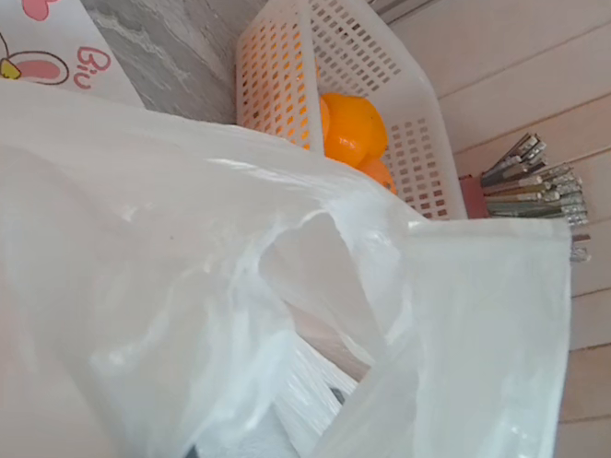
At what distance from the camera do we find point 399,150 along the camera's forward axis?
0.694 metres

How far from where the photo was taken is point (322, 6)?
22.85 inches

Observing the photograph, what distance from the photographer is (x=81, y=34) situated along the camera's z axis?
0.383 m

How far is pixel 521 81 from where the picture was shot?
0.802 m

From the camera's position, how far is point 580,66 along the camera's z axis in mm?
773

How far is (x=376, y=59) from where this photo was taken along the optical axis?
2.162 feet
